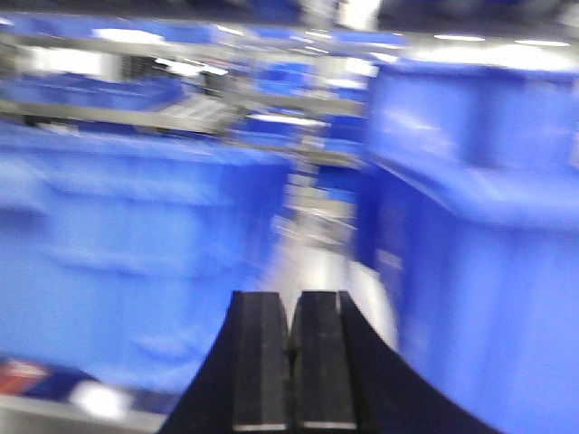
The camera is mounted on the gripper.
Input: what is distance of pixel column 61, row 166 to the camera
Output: About 28 centimeters.
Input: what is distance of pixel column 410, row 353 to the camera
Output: About 30 centimeters.
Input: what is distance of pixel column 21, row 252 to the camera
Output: About 29 centimeters.
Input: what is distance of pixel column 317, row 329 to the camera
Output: About 9 centimeters.
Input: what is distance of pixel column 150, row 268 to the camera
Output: About 29 centimeters.
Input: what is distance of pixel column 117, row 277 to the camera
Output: About 29 centimeters.
